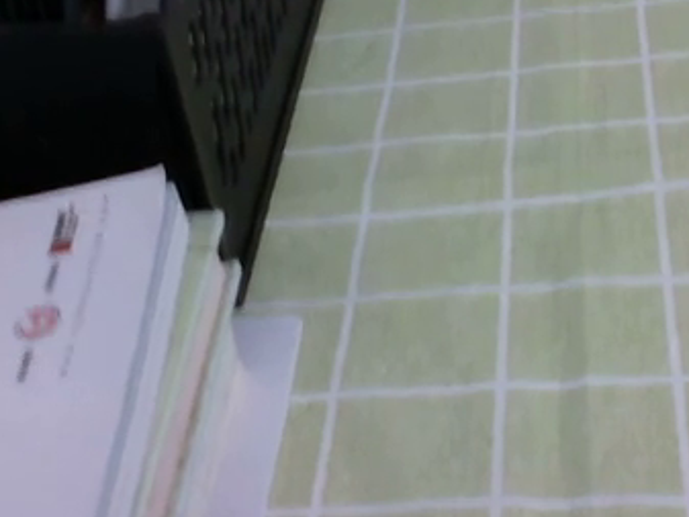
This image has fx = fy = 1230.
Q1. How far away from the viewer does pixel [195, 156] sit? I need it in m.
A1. 0.361 m

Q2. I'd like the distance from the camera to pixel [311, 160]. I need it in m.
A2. 0.459 m

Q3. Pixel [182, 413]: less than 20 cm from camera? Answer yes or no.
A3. No

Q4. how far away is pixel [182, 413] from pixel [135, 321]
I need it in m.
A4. 0.034 m

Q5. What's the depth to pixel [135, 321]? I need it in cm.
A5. 29.4 cm

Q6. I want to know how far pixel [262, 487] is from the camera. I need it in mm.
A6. 347 mm

